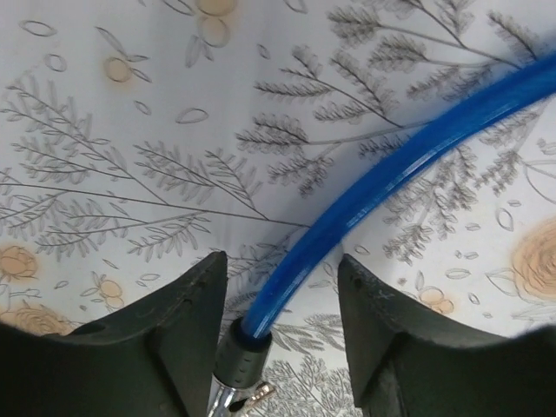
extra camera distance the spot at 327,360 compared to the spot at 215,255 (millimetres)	39
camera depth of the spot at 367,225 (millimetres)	143
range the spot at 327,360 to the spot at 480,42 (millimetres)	143
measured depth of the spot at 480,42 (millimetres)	112
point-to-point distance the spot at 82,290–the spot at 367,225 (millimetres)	134
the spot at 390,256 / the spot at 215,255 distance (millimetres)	69
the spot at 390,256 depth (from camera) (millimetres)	148
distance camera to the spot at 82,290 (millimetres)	175
